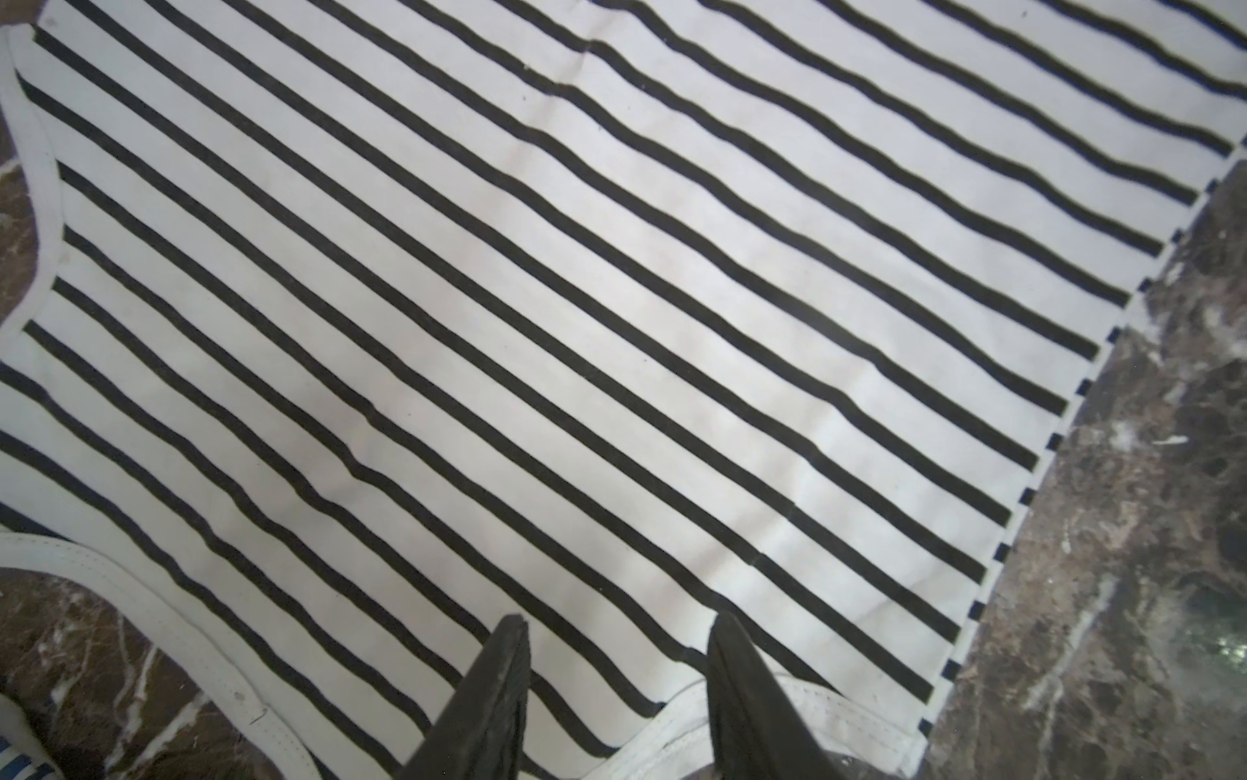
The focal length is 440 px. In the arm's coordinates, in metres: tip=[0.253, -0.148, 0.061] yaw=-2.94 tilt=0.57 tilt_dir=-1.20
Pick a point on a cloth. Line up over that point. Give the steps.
Cloth: at (612, 318)
Going straight down, the gripper lands at: (635, 562)
Offset right in the image ≈ -0.007 m
Offset up in the image ≈ 0.079 m
Image right, in the arm's axes = (cos(yaw), sin(yaw)) = (cos(-2.94), sin(-2.94)) = (-0.980, -0.200)
Image up, in the arm's axes = (-sin(yaw), cos(yaw)) = (0.200, -0.980)
Move = offset right × image right + offset up × image up = -0.007 × (-0.980, -0.200) + 0.079 × (0.200, -0.980) = (0.023, -0.076) m
Target = tip + move = (0.253, -0.148) + (0.023, -0.076) = (0.276, -0.224) m
Distance to move = √(0.023² + (-0.076)²) = 0.079 m
Lined up to begin with (within 0.02 m)? 0.079 ≥ 0.02, so no
